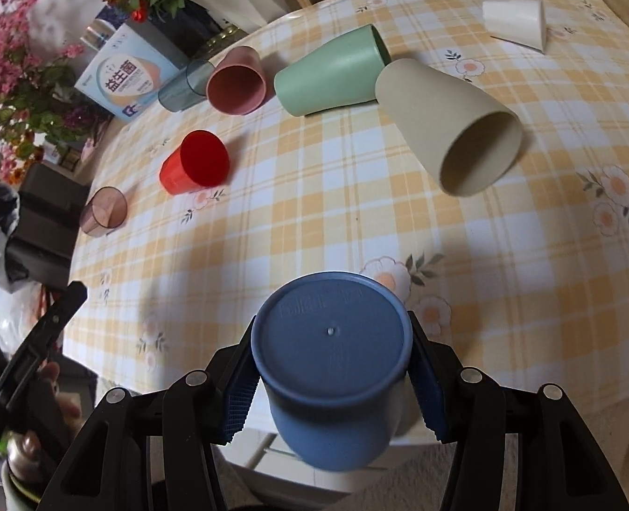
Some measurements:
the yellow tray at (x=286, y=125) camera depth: Not in this picture.
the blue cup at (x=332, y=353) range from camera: 89 millimetres.
